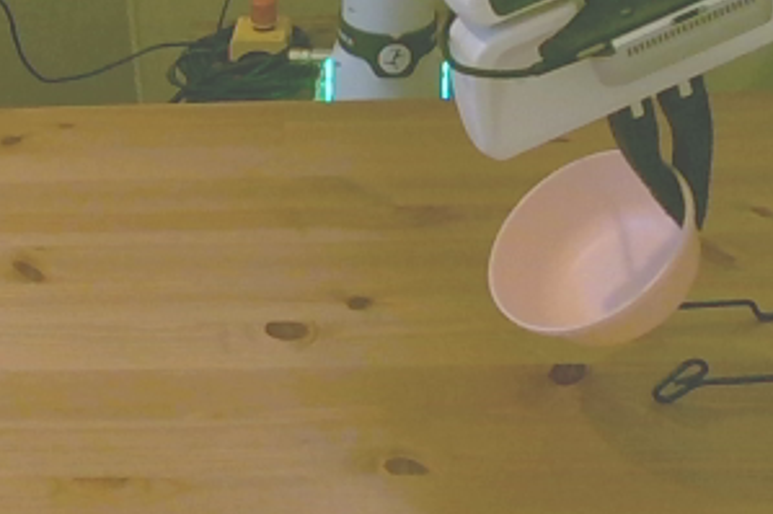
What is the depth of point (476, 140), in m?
0.54
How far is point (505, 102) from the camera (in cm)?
52.6
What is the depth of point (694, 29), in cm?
52.1
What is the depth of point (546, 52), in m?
0.52
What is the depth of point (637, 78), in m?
0.53
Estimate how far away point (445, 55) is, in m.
0.55
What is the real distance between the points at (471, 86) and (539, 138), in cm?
5.2
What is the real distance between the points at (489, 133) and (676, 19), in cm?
10.8
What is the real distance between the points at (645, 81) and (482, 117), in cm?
8.7
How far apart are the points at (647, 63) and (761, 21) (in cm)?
6.1
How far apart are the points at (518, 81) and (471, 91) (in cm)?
2.6
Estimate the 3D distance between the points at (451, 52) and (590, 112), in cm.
7.9
